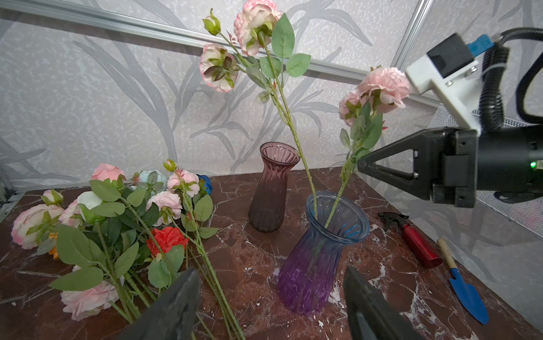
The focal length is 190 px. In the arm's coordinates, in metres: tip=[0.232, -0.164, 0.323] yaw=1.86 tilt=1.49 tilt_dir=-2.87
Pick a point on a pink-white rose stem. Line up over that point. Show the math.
Pink-white rose stem: at (255, 20)
Spot straight below the gripper: below the picture
Error right in the picture ≈ -0.040 m
Error up in the picture ≈ 0.248 m
Picture right, in the arm's axes = (cos(yaw), sin(yaw)) = (cos(1.86), sin(1.86)) = (-0.285, 0.958)
Picture up, in the arm's axes = (-sin(yaw), cos(yaw)) = (-0.958, -0.285)
Move = error right * picture right + error up * picture up = -0.040 * (-0.285, 0.958) + 0.248 * (-0.958, -0.285) = (-0.226, -0.109) m
Goal = tip + move = (0.232, -0.164) + (-0.226, -0.109) = (0.006, -0.273) m
Length of the move = sqrt((-0.226)^2 + (-0.109)^2) = 0.251 m
Already lined up (within 0.02 m)? 0.251 >= 0.02, so no
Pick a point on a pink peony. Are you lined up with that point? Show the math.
Pink peony: at (385, 85)
Spot straight below the gripper: below the picture
Error right in the picture ≈ 0.163 m
Error up in the picture ≈ 0.250 m
Picture right, in the arm's axes = (cos(yaw), sin(yaw)) = (cos(1.86), sin(1.86)) = (-0.285, 0.958)
Picture up, in the arm's axes = (-sin(yaw), cos(yaw)) = (-0.958, -0.285)
Move = error right * picture right + error up * picture up = 0.163 * (-0.285, 0.958) + 0.250 * (-0.958, -0.285) = (-0.286, 0.085) m
Goal = tip + move = (0.232, -0.164) + (-0.286, 0.085) = (-0.054, -0.079) m
Length of the move = sqrt((-0.286)^2 + 0.085^2) = 0.298 m
Lined up (within 0.02 m)? 0.298 >= 0.02, so no
